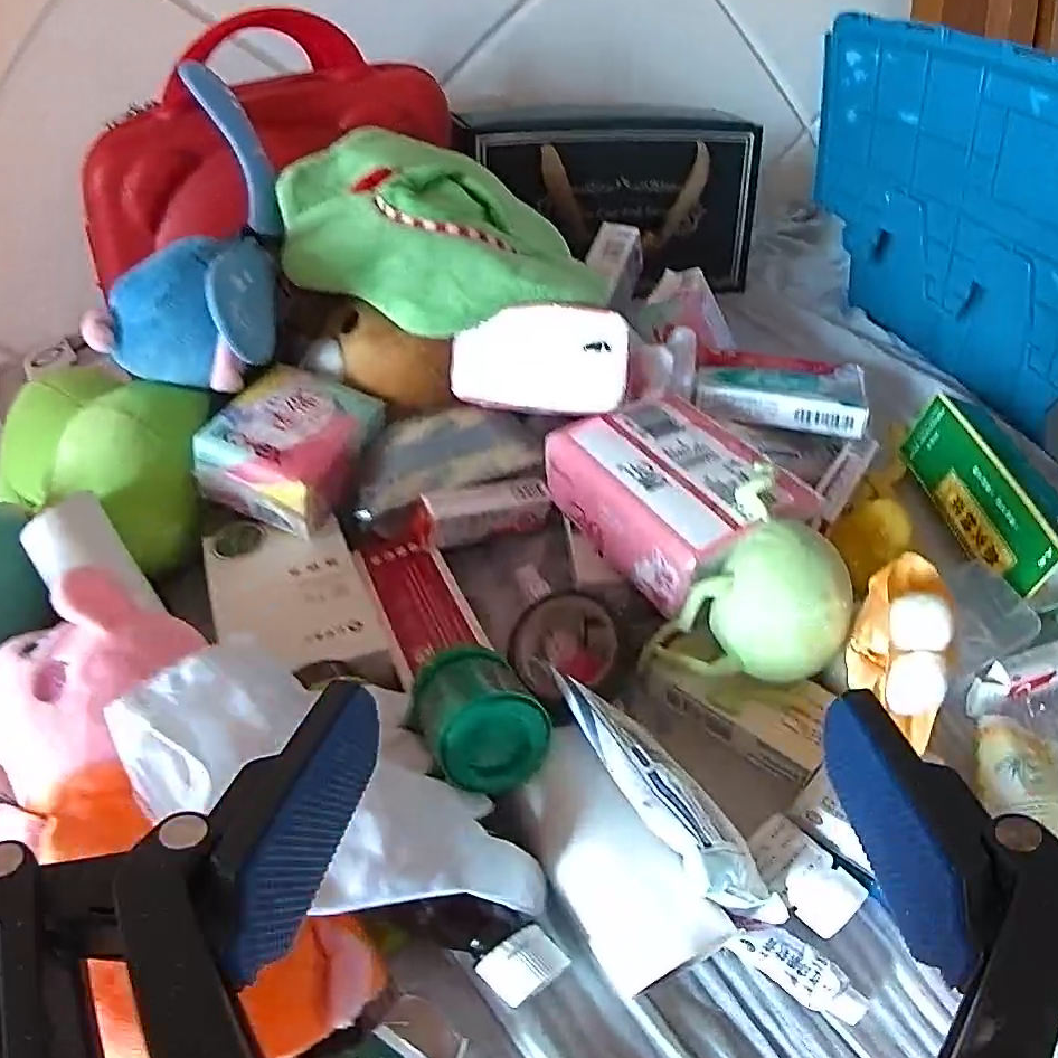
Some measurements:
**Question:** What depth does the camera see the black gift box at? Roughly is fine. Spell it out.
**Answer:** fifty-four centimetres

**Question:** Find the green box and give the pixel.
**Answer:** column 1005, row 508

